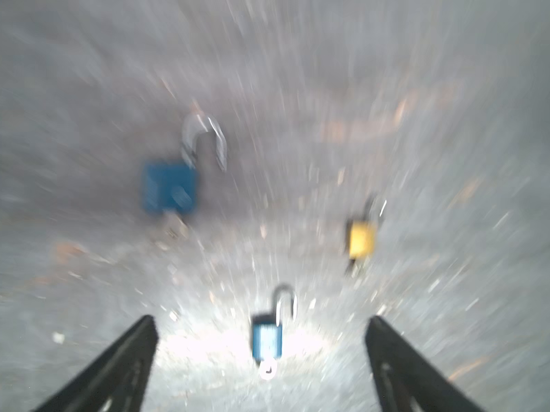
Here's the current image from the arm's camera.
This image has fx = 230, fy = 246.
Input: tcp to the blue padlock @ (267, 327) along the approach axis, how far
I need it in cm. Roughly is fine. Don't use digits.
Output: Seven centimetres.
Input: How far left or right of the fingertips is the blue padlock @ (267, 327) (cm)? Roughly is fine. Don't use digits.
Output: One centimetre right.
